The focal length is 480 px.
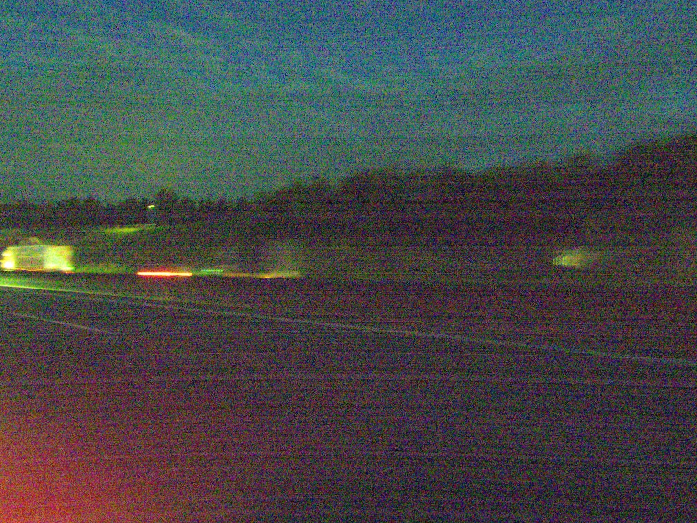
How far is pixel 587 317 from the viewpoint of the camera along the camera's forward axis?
8.69 meters

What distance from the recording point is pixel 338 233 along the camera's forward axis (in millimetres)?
46359

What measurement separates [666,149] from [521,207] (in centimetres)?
938

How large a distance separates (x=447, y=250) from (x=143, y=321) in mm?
30198

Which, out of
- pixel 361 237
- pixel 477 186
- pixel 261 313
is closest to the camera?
pixel 261 313

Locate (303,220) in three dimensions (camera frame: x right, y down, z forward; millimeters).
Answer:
(-4595, -3992, 47930)

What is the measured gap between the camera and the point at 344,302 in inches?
475

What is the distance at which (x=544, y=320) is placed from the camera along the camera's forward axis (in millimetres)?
9084

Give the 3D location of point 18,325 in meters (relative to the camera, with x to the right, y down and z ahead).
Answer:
(-7.86, 1.49, 11.01)

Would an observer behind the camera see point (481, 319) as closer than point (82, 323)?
Yes

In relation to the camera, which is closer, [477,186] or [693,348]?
[693,348]

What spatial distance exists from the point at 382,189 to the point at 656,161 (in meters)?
20.8

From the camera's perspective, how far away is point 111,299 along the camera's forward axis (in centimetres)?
1856

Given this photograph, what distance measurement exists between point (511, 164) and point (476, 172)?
8.47 m

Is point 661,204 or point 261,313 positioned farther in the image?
point 661,204

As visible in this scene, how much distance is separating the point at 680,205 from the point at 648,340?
26277mm

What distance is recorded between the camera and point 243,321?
37.4 ft

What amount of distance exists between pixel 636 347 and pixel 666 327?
0.62 m

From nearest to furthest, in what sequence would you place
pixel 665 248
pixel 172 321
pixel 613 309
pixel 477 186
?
pixel 613 309 → pixel 172 321 → pixel 665 248 → pixel 477 186

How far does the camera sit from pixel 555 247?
110 feet

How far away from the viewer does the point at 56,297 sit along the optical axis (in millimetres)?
20166

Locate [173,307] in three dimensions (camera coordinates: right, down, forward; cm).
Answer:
(-552, 143, 1479)

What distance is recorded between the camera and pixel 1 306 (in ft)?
52.7
